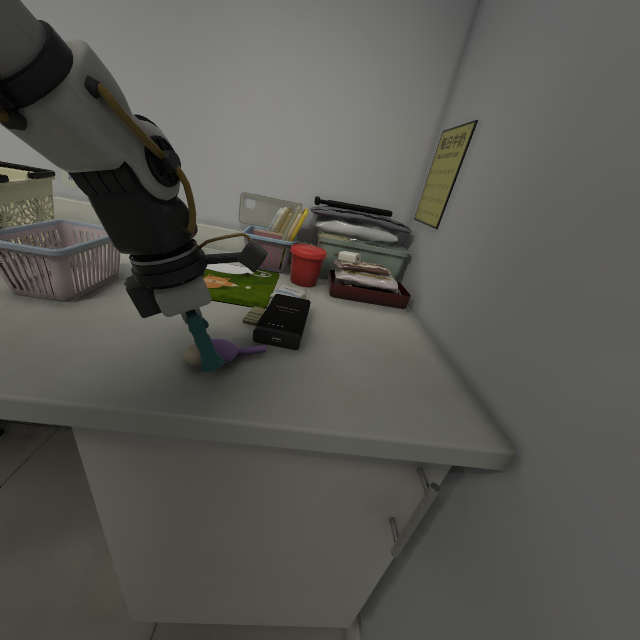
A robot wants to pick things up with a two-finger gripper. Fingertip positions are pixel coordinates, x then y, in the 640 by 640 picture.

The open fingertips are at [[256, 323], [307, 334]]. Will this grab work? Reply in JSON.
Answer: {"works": true}

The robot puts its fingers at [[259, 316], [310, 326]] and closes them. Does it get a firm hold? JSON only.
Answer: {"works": true}

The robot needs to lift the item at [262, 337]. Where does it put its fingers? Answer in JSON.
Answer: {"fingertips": [[259, 316], [310, 326]]}

